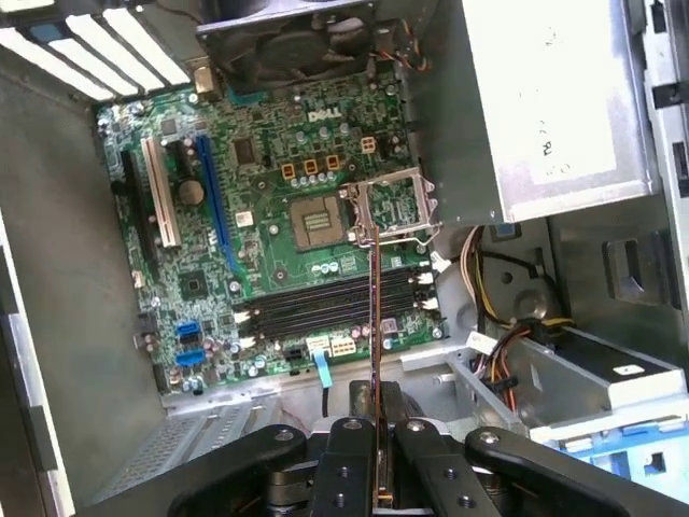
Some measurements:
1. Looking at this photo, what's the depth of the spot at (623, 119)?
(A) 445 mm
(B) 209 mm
(B) 209 mm
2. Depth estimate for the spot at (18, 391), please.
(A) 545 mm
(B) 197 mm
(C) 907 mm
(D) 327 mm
(B) 197 mm
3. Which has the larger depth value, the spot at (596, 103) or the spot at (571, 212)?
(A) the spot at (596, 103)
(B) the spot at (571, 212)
(B) the spot at (571, 212)
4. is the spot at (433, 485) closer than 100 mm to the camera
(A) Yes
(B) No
(A) Yes
